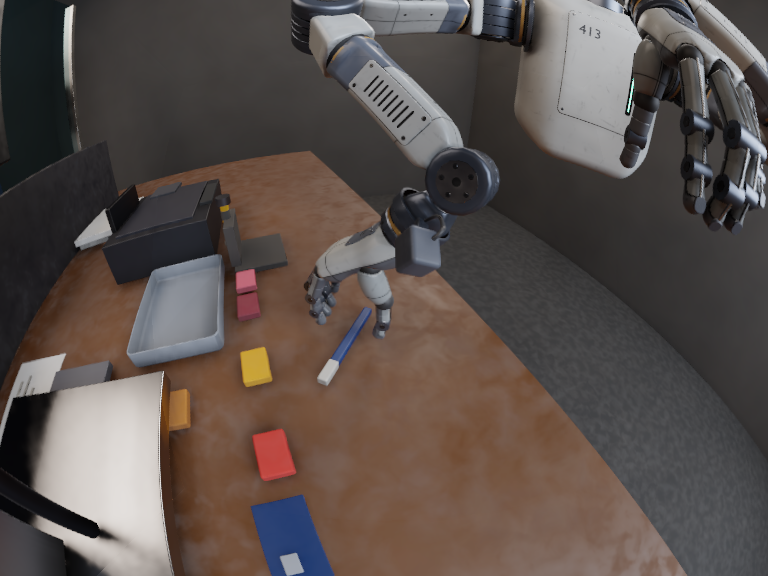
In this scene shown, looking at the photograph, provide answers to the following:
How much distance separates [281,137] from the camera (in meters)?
2.207

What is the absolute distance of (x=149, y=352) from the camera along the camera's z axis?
301mm

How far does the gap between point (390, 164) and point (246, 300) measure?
269.1 centimetres

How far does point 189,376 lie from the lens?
12.35 inches

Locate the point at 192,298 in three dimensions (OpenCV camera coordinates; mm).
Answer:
(-324, 18, 429)

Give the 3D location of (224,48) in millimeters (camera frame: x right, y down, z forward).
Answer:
(-1245, -1869, 1533)

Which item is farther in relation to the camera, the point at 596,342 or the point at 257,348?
the point at 596,342

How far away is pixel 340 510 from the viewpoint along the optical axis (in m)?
0.216

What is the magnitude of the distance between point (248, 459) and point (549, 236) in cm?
268.7

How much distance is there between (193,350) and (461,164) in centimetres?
38.1

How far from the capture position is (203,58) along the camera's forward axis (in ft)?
4.940

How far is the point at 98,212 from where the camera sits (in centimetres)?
67.3

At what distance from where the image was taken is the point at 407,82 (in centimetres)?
21.1

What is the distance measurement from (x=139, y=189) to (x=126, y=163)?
1397 mm

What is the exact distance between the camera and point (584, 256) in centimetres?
200.9

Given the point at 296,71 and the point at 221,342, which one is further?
the point at 296,71

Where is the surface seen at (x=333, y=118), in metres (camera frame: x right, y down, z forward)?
(-0.445, -1.492, 2.289)

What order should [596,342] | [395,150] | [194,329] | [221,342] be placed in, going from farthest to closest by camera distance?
[395,150], [596,342], [194,329], [221,342]

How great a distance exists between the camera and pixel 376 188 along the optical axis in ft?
9.473

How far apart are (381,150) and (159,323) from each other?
2.692 meters

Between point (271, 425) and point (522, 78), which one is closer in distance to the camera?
point (271, 425)

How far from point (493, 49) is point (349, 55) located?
10.195 ft

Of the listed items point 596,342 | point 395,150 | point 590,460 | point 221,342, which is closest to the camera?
point 590,460
